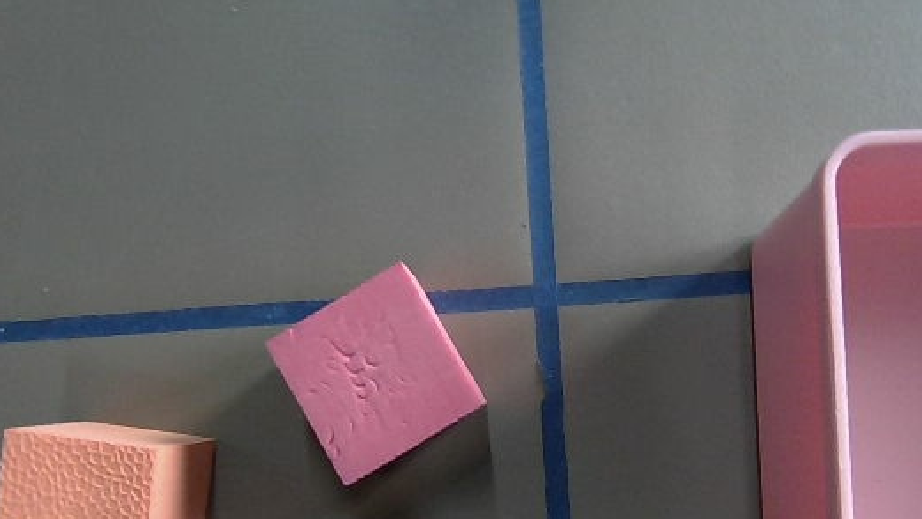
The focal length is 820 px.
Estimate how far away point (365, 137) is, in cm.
36.1
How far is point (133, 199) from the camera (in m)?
0.368
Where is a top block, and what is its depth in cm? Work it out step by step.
Position in the image: (377, 376)
Opposite edges: (334, 301), (416, 444)
Apparent size = √((416 - 334)² + (444 - 301)²) = 165 px
Actual size ≈ 6.1 cm
Depth = focal length · actual size / apparent size = 820 · 6.1 / 165 = 30.3 cm
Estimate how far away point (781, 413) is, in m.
0.311
